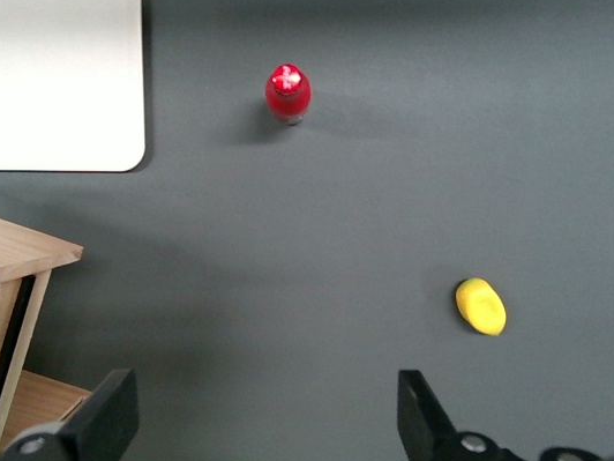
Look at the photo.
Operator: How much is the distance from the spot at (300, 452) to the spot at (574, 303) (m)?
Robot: 0.458 meters
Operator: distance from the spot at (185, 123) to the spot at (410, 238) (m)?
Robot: 0.353 meters
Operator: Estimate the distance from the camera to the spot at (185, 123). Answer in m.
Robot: 0.605 meters
